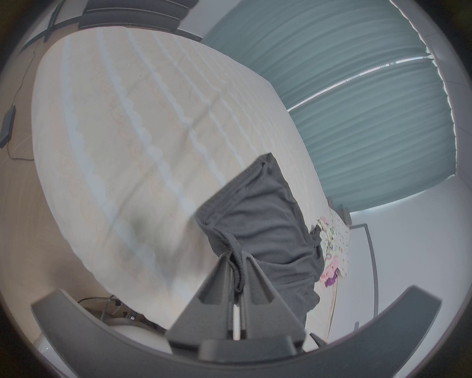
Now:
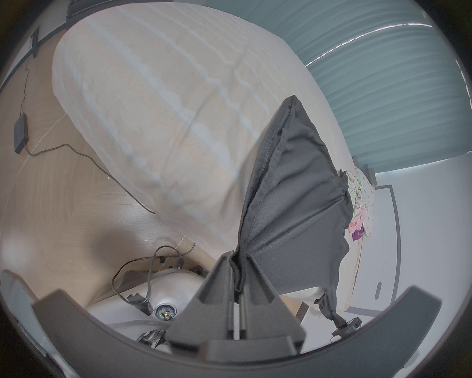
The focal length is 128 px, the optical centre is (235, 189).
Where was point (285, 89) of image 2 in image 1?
[255, 146]
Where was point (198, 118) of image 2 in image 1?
[123, 213]
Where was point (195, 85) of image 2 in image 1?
[127, 163]
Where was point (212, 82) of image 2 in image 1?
[153, 154]
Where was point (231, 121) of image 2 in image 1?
[166, 210]
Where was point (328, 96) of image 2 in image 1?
[307, 141]
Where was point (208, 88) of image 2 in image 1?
[144, 166]
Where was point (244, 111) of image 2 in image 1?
[188, 191]
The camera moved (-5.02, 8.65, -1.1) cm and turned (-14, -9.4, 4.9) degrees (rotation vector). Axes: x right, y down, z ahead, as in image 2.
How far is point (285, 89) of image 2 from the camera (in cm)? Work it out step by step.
In image 1: (255, 146)
Lens distortion: too large to triangulate
Estimated depth: about 29.3 cm
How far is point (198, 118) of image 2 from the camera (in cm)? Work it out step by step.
In image 1: (123, 213)
Lens distortion: too large to triangulate
Estimated depth: about 13.3 cm
